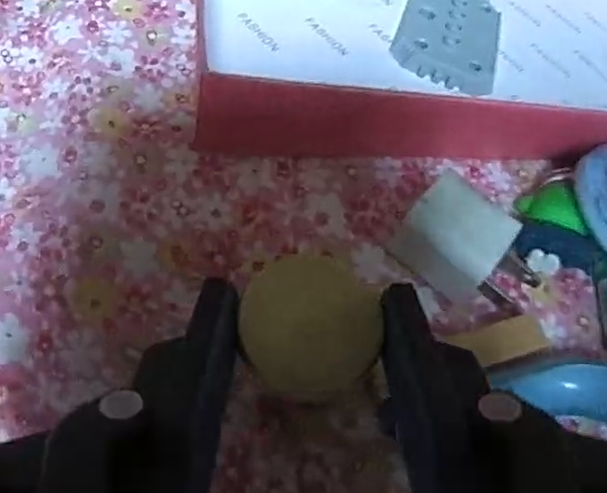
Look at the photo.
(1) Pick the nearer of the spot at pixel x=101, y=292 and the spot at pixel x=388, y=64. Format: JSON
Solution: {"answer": "spot at pixel x=101, y=292"}
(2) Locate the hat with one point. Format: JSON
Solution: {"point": null}
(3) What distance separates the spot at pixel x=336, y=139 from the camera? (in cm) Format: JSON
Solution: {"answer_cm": 17.5}
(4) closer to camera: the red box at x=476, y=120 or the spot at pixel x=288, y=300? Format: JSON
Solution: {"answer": "spot at pixel x=288, y=300"}
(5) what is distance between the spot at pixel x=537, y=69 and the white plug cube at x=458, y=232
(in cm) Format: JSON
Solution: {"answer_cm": 12.2}
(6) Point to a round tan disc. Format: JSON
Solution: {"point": [308, 334]}
